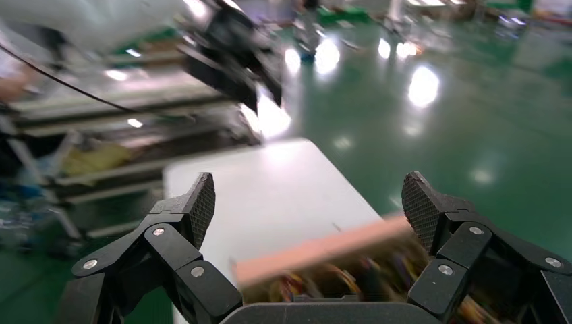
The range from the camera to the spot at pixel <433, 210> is one hundred seventeen millimetres.
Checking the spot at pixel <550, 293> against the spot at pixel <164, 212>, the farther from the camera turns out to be the spot at pixel <164, 212>.
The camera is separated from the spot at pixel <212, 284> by seventy-seven millimetres.
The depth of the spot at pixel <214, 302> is seventy-two millimetres.
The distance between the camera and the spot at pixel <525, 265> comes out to eighty-seven millimetres.
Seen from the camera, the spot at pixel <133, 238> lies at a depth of ninety-seven millimetres.
